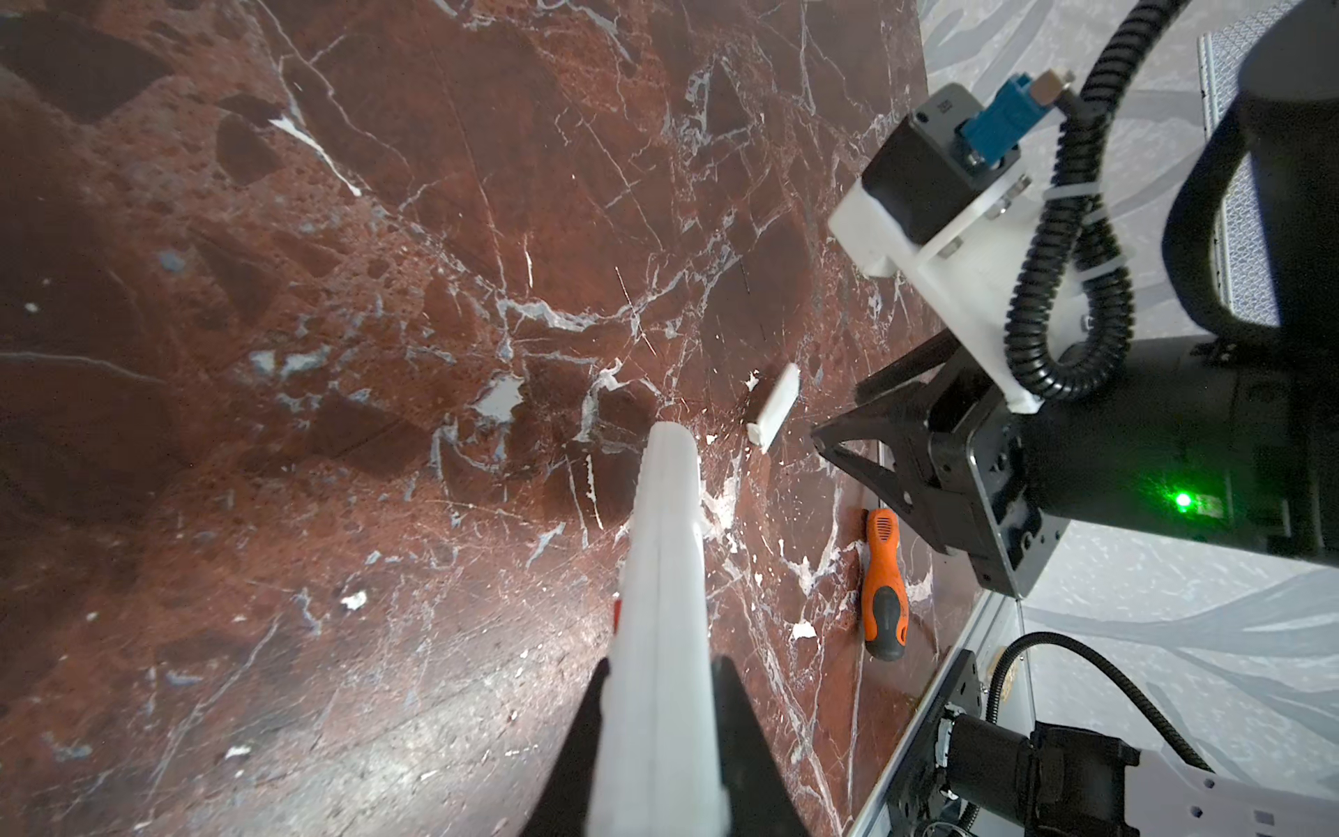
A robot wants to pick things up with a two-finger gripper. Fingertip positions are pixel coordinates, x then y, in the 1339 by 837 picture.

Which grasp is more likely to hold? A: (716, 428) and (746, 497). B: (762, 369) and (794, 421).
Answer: B

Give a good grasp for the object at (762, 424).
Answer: [[757, 378], [788, 432]]

